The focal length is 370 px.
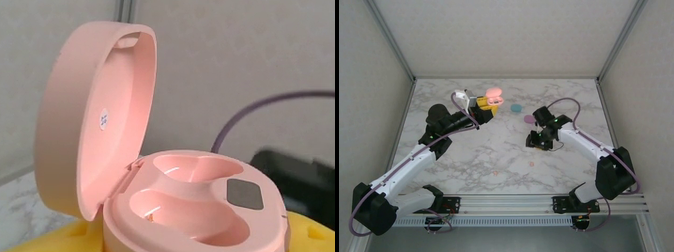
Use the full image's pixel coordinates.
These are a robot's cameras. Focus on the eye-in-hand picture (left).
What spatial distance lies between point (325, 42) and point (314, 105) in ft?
0.39

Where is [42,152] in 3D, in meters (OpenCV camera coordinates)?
(-0.021, 0.004, 0.063)

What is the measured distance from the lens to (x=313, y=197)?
24.7 cm

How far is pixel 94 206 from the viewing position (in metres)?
0.08

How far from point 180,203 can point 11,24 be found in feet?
2.04

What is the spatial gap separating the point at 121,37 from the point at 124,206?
0.04m

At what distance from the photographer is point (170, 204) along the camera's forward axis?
0.08m

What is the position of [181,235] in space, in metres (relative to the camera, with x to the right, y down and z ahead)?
(0.003, 0.019, 0.065)

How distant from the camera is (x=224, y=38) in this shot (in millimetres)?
757

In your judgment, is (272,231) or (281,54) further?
(281,54)

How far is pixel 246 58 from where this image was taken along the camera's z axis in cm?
74.4

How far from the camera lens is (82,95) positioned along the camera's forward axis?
6.1 centimetres

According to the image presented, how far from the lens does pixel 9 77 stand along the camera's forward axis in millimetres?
654

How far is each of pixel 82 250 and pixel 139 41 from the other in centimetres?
5.1

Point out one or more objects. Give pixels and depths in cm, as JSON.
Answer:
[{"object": "white sticker", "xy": [102, 116], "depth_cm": 9.3}]

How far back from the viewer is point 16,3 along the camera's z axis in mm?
608

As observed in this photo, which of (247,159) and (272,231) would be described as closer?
(272,231)

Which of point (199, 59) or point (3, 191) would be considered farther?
point (199, 59)
